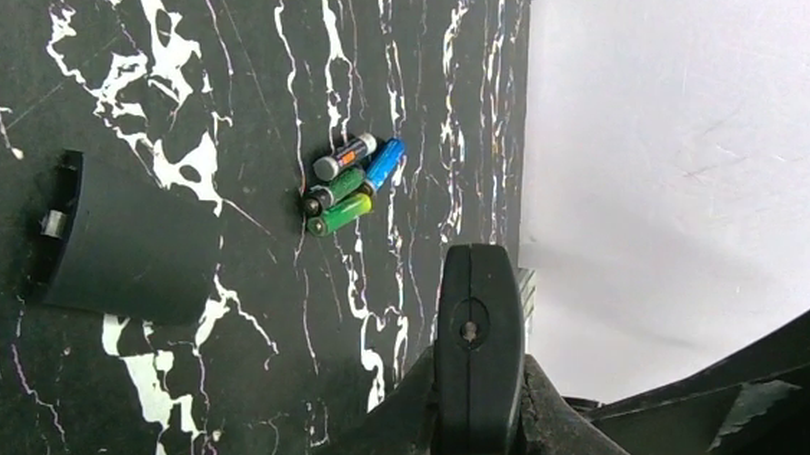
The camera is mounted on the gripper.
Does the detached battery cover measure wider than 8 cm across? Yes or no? No
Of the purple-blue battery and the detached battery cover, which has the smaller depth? The detached battery cover
